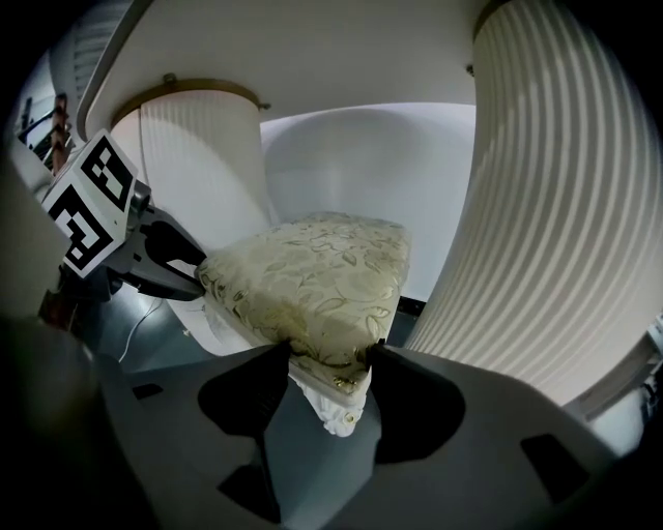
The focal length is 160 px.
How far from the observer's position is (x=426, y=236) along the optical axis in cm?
45.0

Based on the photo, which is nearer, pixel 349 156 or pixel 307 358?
pixel 307 358

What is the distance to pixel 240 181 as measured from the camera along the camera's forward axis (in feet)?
0.870

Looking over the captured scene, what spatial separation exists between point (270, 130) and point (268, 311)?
0.667m

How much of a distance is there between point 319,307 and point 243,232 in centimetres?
29.1

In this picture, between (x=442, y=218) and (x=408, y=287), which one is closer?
(x=442, y=218)

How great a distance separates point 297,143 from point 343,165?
0.185m

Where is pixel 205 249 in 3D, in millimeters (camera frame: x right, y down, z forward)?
(-241, -32, 251)

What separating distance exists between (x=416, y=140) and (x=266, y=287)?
506 millimetres

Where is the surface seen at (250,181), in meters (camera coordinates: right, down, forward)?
(-0.178, -0.186, 0.295)

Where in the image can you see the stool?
[310, 274]

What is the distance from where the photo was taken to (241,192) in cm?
27.6

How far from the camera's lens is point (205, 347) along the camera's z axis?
35.3 cm

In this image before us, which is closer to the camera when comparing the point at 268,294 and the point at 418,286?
the point at 268,294

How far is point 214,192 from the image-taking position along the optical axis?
0.228 metres

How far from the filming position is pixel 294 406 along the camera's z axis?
1.134 feet

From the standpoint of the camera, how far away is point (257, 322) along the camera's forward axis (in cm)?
10.7

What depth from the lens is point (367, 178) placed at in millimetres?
440
